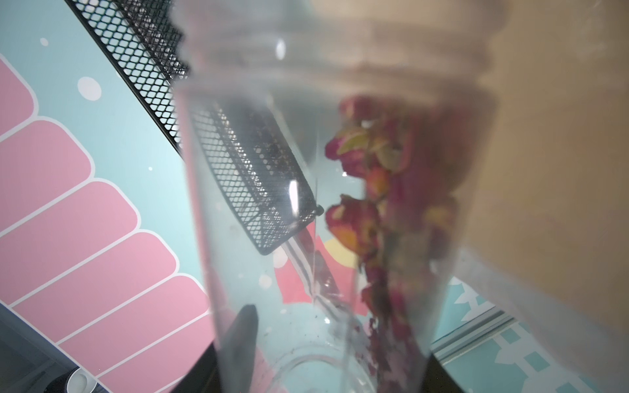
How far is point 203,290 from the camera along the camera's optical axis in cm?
45.0

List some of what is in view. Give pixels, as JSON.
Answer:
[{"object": "tilted jar", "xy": [272, 203]}]

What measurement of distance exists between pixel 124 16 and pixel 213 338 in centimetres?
55.2

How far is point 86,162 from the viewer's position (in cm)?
36.0

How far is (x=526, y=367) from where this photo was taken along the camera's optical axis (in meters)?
0.466

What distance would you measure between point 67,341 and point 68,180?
324mm

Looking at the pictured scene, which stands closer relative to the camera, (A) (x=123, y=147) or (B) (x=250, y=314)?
(B) (x=250, y=314)

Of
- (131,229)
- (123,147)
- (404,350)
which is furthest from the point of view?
(131,229)

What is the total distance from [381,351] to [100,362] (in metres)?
0.691

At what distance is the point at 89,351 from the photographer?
45.4cm

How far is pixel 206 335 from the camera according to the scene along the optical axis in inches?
18.85

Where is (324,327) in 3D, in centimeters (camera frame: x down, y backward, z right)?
(4.1, -7.0, 0.2)

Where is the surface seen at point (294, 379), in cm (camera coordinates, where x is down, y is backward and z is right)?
(6.5, -8.1, -0.9)

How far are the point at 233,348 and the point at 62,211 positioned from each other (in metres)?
0.510

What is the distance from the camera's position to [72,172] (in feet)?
1.187

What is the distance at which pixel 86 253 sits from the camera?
0.400m

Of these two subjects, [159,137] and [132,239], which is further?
[132,239]

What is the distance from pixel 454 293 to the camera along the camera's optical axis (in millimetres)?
524
